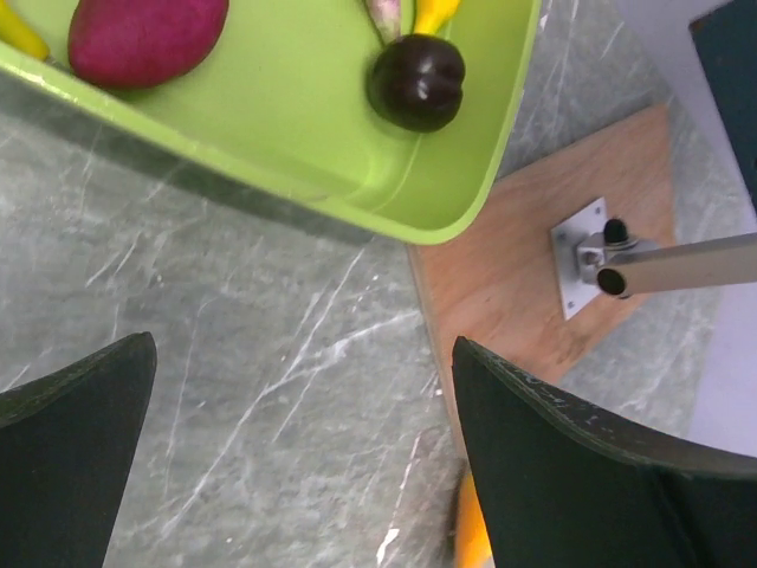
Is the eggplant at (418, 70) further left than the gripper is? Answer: no
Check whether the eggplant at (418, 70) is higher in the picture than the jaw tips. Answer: yes
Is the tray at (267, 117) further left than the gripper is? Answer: yes
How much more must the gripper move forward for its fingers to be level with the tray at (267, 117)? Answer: 20.4 centimeters
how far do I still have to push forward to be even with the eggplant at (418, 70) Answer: 23.0 centimeters
